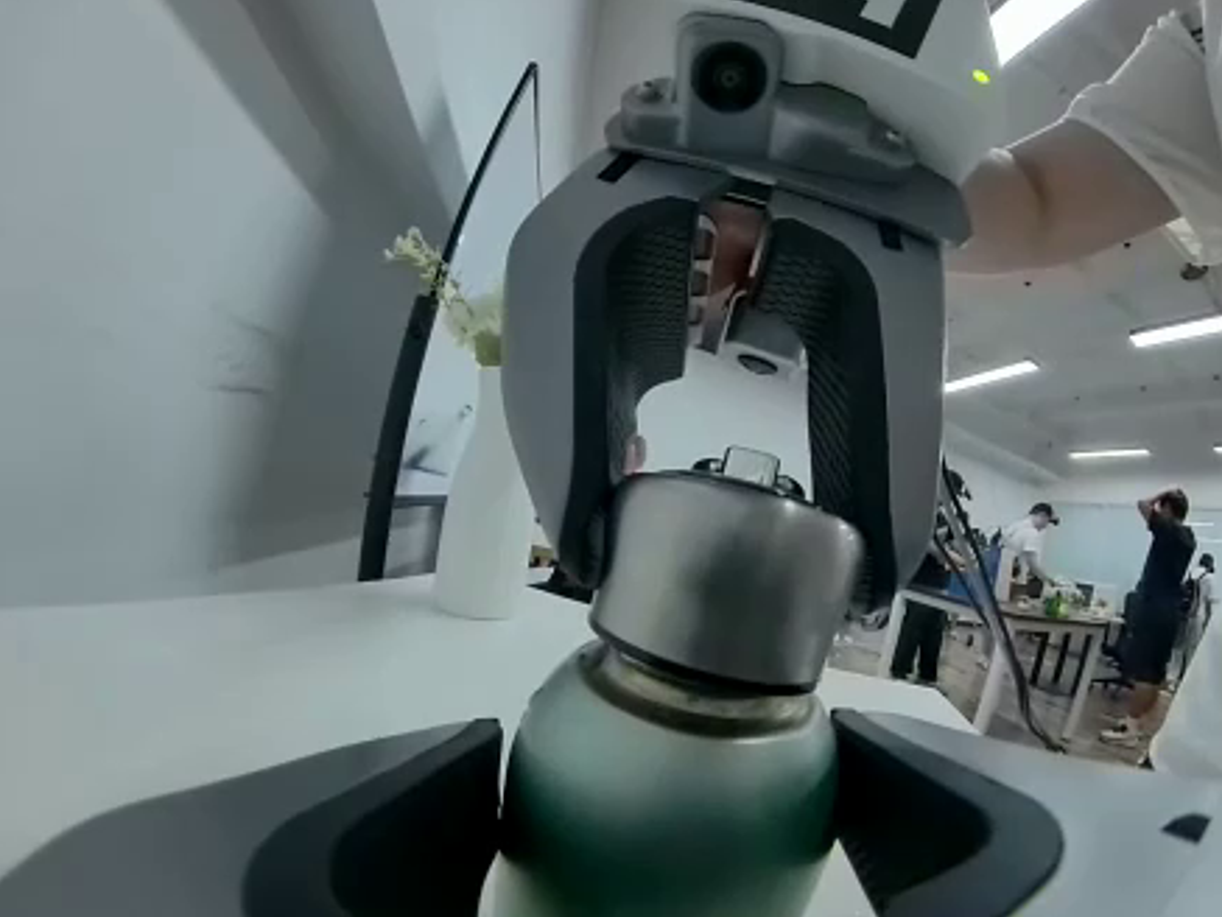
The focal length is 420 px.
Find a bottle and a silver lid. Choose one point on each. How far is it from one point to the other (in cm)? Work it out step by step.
Bottle: pixel (675, 767), depth ≈ 6.8 cm
Silver lid: pixel (731, 577), depth ≈ 7.1 cm
Offset in the image plane ≈ 3.5 cm
Depth offset = 7.1 − 6.8 = 0.3 cm
Distance = √(offset in the image plane² + depth offset²) = √(3.5² + 0.3²) = 3.5 cm
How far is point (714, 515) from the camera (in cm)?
7.3
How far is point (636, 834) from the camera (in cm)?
6.6
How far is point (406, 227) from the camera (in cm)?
86.4
